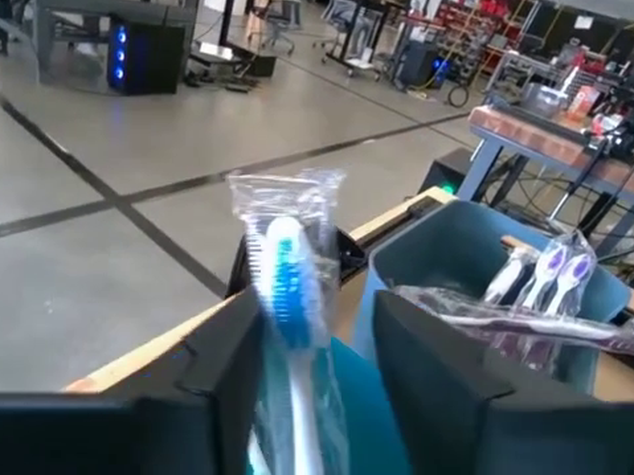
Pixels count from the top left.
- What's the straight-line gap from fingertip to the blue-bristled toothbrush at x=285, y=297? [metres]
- 0.016m
